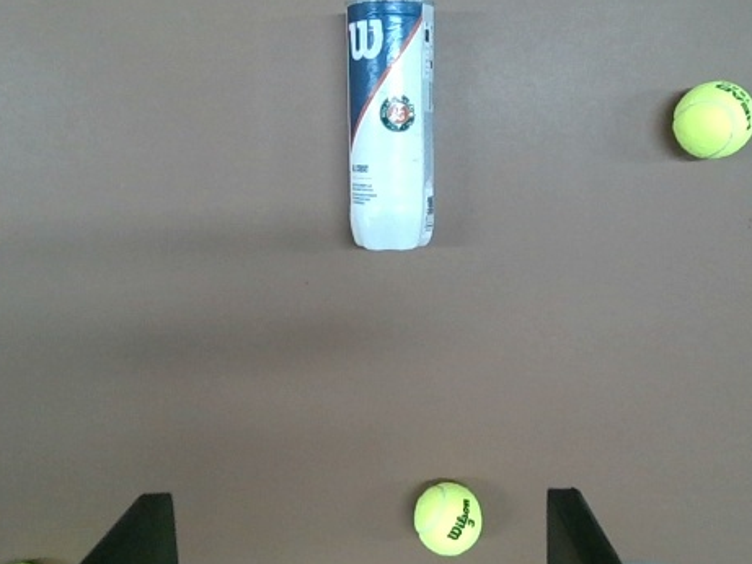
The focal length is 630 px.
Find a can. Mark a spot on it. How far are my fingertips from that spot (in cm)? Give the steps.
Where the fingertips would meet: at (361, 499), depth ~ 16.4 cm
Can: at (390, 38), depth ~ 50.7 cm
Forward = object depth - fingertip depth = 50.7 - 16.4 = 34.3 cm
Right of the fingertips ~ 0.1 cm
Down from the fingertips ~ -24.6 cm
Straight-line distance = sqrt(forward**2 + right**2 + down**2) = sqrt(34.3**2 + 0.1**2 + (-24.6)**2) = 42.2 cm
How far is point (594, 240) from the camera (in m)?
0.610
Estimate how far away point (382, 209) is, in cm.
53.5
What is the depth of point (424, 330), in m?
0.629
